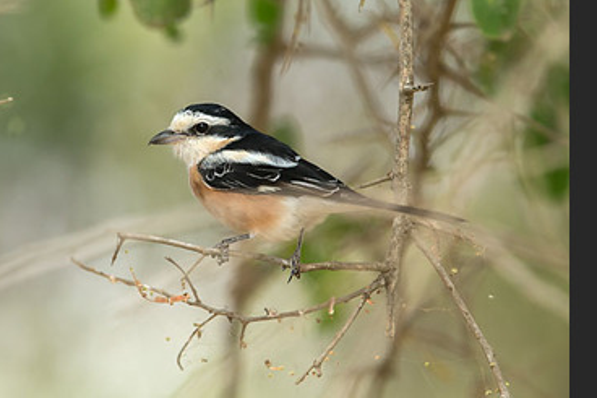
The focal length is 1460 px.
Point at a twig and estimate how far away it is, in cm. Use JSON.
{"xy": [226, 311], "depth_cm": 71.1}
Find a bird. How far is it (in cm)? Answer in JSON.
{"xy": [261, 181], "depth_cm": 80.4}
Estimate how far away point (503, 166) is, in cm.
90.4
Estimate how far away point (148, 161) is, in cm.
98.9
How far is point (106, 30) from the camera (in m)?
1.057
